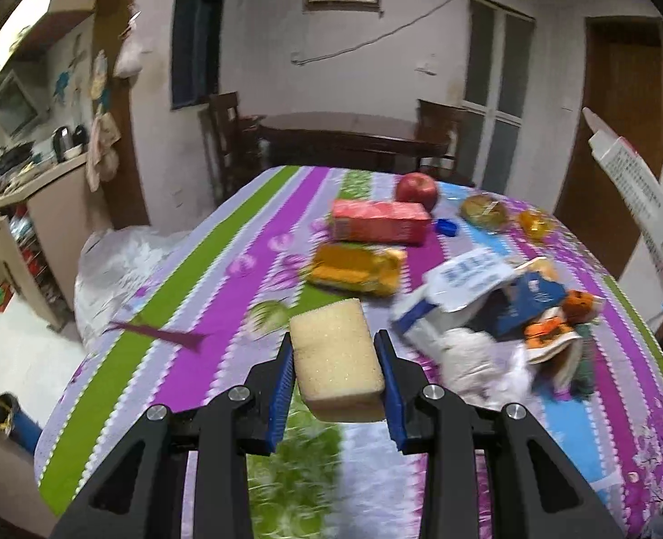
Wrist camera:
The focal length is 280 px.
point-to-point distance the gold box at pixel 357,269–the striped tablecloth at pixel 226,269: 15.1 cm
distant one of the apple at pixel 416,190, the wipes pouch at pixel 466,278: the apple
more distant of the yellow sponge block at pixel 334,358 / the white rag at pixel 466,360: the white rag
the spot at 133,201 z distance from camera: 119.0 cm
